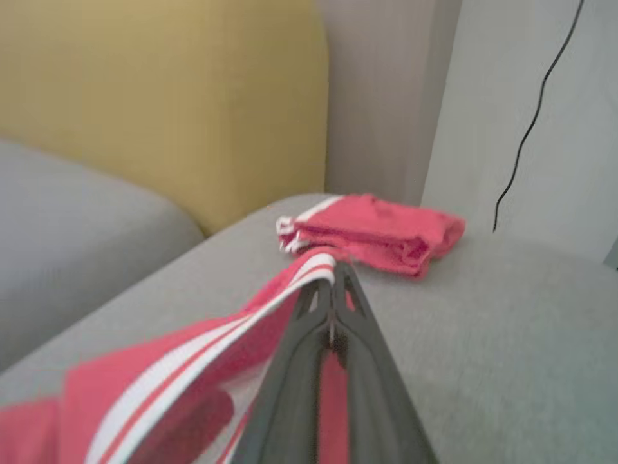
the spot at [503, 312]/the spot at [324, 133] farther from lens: spot at [324, 133]
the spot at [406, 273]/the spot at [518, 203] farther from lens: spot at [518, 203]
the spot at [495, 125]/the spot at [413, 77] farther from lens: spot at [495, 125]
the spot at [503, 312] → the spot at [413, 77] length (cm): 50.5
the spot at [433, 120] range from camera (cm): 78.5
